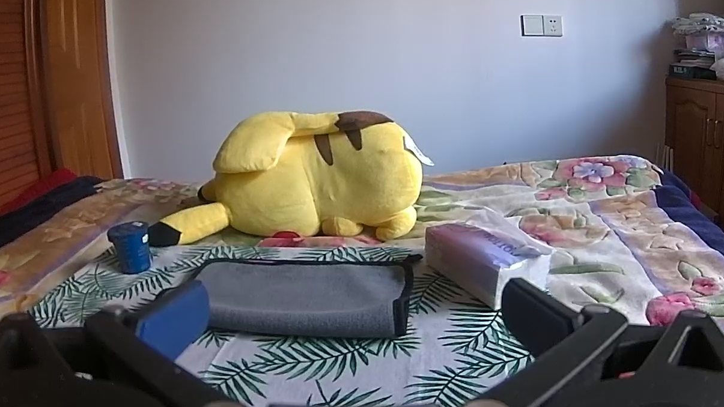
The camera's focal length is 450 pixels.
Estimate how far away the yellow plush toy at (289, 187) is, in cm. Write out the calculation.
Physical size ≈ 21.1 cm
Opposite edges: (288, 112), (291, 230)
Apparent size = √((291 − 288)² + (230 − 112)²) = 118 px
Distance from the camera = focal length × physical size / apparent size = 450 × 21.1 / 118 = 80.5 cm
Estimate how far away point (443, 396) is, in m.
0.341
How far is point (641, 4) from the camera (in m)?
1.454
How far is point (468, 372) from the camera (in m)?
0.368
